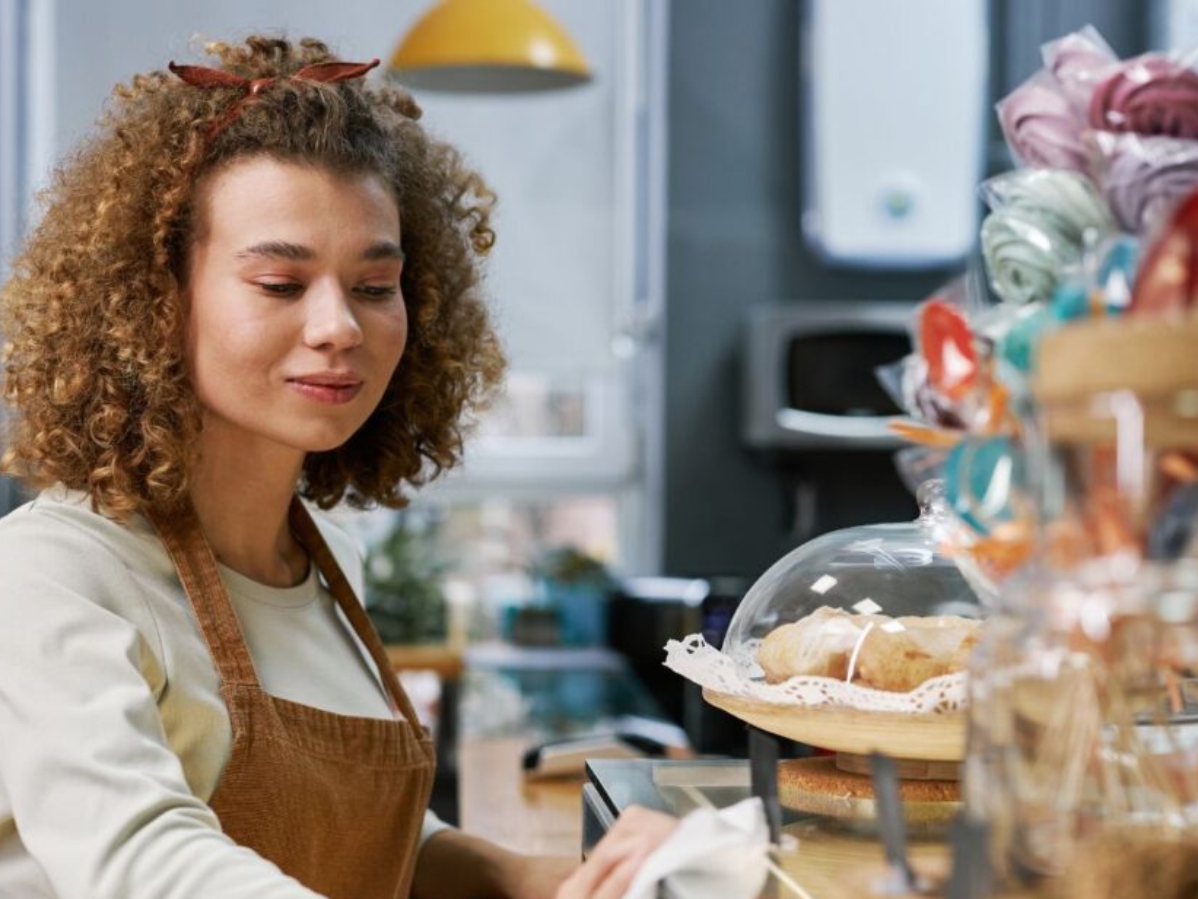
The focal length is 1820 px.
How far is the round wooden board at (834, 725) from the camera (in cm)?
105.5
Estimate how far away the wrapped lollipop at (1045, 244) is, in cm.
81.4
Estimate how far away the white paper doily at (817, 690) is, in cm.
108.7
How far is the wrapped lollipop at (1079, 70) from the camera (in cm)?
87.1
